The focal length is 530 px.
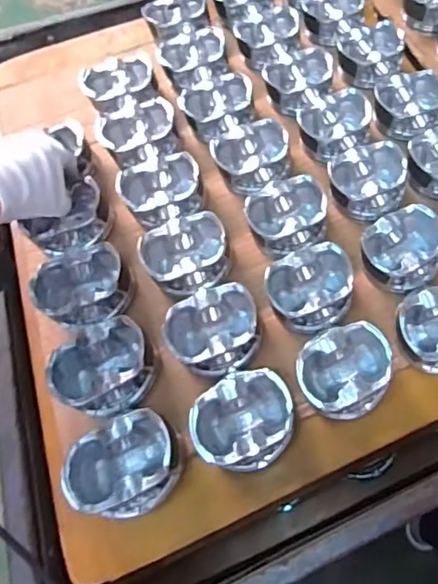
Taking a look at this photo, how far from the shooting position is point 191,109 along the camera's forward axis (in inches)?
24.35

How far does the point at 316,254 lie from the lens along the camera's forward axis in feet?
1.638

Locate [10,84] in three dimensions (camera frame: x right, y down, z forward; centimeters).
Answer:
(-26.3, -27.8, 73.6)

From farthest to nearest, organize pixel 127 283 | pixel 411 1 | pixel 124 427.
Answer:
pixel 411 1
pixel 127 283
pixel 124 427

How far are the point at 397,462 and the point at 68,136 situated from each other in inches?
20.01

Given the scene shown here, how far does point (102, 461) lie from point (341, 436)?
20.3 cm

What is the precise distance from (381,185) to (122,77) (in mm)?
357

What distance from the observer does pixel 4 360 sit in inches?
22.20

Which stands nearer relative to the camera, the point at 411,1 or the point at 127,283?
the point at 127,283

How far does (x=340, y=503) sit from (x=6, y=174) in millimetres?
445

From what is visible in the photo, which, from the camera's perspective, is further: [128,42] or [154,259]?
[128,42]

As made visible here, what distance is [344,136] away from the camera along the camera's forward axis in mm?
554

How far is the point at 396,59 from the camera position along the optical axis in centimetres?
58.5

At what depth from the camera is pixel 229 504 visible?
1.596 ft

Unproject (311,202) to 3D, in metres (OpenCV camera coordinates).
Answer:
(0.101, -0.099, 0.555)

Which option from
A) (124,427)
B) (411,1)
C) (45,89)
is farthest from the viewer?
(45,89)

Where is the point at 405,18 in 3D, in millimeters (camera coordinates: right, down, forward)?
(253, -378, 644)

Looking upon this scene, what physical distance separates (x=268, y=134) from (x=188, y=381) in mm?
273

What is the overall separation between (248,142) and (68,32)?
0.368 metres

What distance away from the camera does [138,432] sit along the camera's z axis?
19.55 inches

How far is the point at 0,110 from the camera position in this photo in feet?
2.364

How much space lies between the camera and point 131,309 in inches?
22.09

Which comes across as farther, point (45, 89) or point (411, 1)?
point (45, 89)
